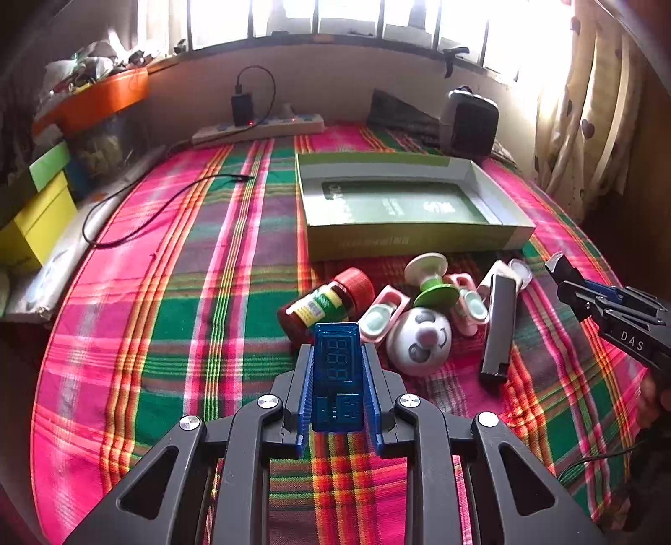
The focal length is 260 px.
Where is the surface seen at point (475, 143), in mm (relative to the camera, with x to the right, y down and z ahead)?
(264, -267, 380)

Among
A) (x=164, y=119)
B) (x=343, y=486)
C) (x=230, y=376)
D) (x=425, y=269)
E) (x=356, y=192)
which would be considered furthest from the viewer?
(x=164, y=119)

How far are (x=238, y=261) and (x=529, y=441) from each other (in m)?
0.26

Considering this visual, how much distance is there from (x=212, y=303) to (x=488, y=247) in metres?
0.26

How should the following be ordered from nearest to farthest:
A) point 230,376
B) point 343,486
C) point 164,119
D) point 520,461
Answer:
1. point 520,461
2. point 343,486
3. point 230,376
4. point 164,119

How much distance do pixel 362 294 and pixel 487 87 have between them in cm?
70.8

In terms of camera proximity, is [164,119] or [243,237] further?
[164,119]

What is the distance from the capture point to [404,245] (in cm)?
20.6

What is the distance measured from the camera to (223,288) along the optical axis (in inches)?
7.29

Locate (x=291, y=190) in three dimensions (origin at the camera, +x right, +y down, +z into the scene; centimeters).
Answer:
(-4.9, -10.7, 27.9)

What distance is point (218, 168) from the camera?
0.33 metres

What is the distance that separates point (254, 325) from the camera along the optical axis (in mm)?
167

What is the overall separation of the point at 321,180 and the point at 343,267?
0.14 meters

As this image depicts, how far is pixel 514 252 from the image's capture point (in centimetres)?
23.2

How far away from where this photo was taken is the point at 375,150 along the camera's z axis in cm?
38.4

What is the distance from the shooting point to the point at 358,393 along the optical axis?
10.3cm

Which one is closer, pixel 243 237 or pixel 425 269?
pixel 425 269

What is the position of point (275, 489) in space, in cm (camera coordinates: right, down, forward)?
(-3.1, 10.6, 10.1)

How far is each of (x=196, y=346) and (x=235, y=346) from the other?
29 millimetres

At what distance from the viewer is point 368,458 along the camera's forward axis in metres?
0.12

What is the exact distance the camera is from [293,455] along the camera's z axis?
0.06m

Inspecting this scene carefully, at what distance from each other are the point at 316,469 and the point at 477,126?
533mm

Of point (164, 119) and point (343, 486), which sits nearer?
point (343, 486)
